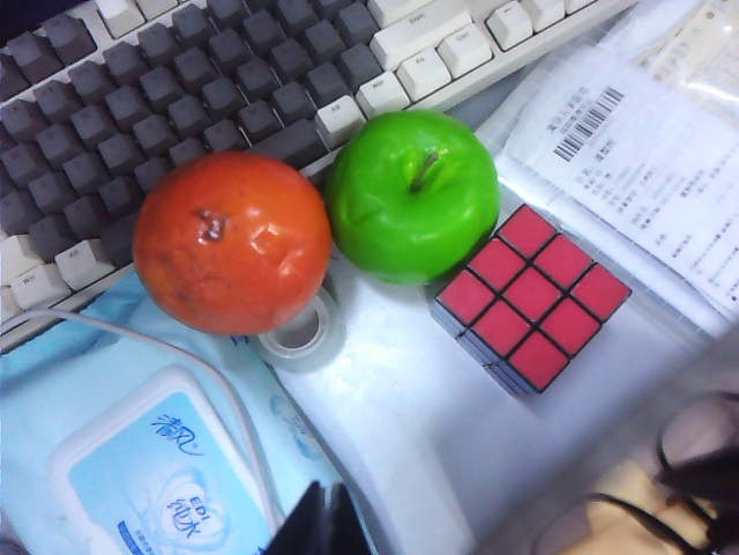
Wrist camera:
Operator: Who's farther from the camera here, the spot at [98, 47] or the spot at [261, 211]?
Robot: The spot at [98, 47].
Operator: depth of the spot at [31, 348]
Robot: 245 mm.
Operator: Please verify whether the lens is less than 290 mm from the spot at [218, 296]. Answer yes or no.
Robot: Yes.
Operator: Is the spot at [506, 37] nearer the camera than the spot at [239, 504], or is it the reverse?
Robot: The spot at [239, 504].
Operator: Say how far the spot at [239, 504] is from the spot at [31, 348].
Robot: 123 mm.
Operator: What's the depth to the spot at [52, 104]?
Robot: 251 mm.
